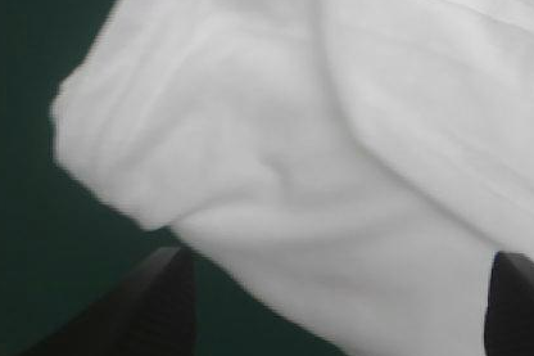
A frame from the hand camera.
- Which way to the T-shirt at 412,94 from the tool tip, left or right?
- Right, that's it.
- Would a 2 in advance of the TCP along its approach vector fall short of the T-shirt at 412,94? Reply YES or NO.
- YES
